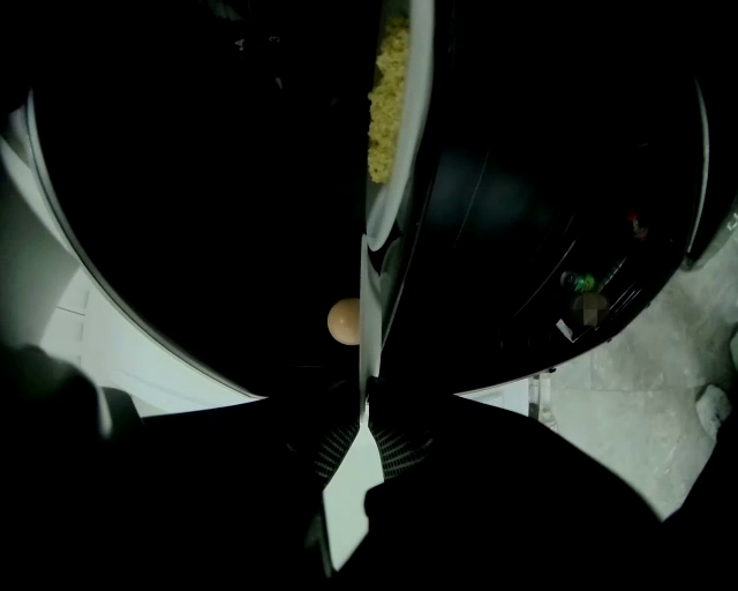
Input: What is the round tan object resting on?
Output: The round tan object is resting on a black surface.
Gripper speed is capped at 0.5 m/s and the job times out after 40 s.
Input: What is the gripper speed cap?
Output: The gripper speed cap is 0.5 m/s.
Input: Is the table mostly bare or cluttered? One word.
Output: Bare
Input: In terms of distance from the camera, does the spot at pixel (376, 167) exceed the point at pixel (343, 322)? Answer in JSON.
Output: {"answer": false}
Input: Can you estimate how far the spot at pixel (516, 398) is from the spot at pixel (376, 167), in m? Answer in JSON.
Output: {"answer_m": 0.952}
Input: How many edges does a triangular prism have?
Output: A triangular prism has nine edges.
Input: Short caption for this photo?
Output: Dark wrist-camera view of a tabletop
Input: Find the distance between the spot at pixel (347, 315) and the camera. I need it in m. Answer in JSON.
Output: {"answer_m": 0.140}
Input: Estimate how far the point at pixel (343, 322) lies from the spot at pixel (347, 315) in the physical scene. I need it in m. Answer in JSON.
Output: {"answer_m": 0.007}
